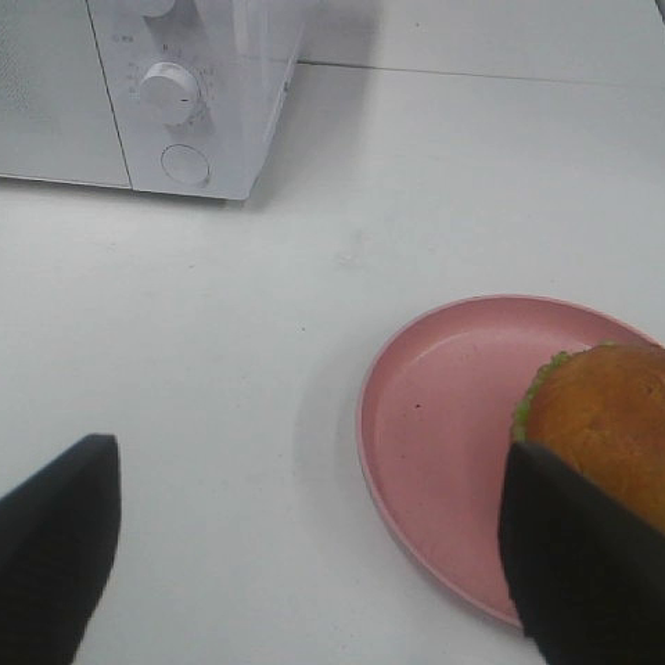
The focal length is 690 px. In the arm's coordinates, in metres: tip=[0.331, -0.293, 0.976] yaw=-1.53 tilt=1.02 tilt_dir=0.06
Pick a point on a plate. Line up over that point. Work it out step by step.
Plate: pixel (445, 384)
Going straight down, the gripper lands: below the picture
Offset right in the picture ≈ 0.077 m
Offset up in the picture ≈ 0.164 m
Picture right, in the arm's axes = (cos(yaw), sin(yaw)) = (cos(-1.53), sin(-1.53)) = (0.041, -0.999)
Picture up, in the arm's axes = (-sin(yaw), cos(yaw)) = (0.999, 0.041)
Move = offset right · picture right + offset up · picture up = 0.077 · (0.041, -0.999) + 0.164 · (0.999, 0.041) = (0.167, -0.070) m
New position = tip + move = (0.331, -0.293) + (0.167, -0.070) = (0.498, -0.363) m
Length of the move = √(0.167² + (-0.070)²) = 0.181 m
Lined up to begin with (within 0.02 m)? 0.181 ≥ 0.02, so no
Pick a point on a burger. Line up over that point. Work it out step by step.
Burger: pixel (647, 421)
Going straight down, the gripper lands: below the picture
Offset right in the picture ≈ 0.136 m
Offset up in the picture ≈ 0.087 m
Picture right, in the arm's axes = (cos(yaw), sin(yaw)) = (cos(-1.53), sin(-1.53)) = (0.041, -0.999)
Picture up, in the arm's axes = (-sin(yaw), cos(yaw)) = (0.999, 0.041)
Move = offset right · picture right + offset up · picture up = 0.136 · (0.041, -0.999) + 0.087 · (0.999, 0.041) = (0.092, -0.132) m
New position = tip + move = (0.331, -0.293) + (0.092, -0.132) = (0.423, -0.425) m
Length of the move = √(0.092² + (-0.132)²) = 0.161 m
Lined up to begin with (within 0.02 m)? 0.161 ≥ 0.02, so no
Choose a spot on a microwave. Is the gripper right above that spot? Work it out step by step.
Microwave: pixel (143, 96)
Going straight down, the gripper lands: below the picture
Offset right in the picture ≈ -0.111 m
Offset up in the picture ≈ 0.340 m
Picture right, in the arm's axes = (cos(yaw), sin(yaw)) = (cos(-1.53), sin(-1.53)) = (0.041, -0.999)
Picture up, in the arm's axes = (-sin(yaw), cos(yaw)) = (0.999, 0.041)
Move = offset right · picture right + offset up · picture up = -0.111 · (0.041, -0.999) + 0.340 · (0.999, 0.041) = (0.335, 0.125) m
New position = tip + move = (0.331, -0.293) + (0.335, 0.125) = (0.666, -0.168) m
Length of the move = √(0.335² + 0.125²) = 0.358 m
Lined up (within 0.02 m)? 0.358 ≥ 0.02, so no
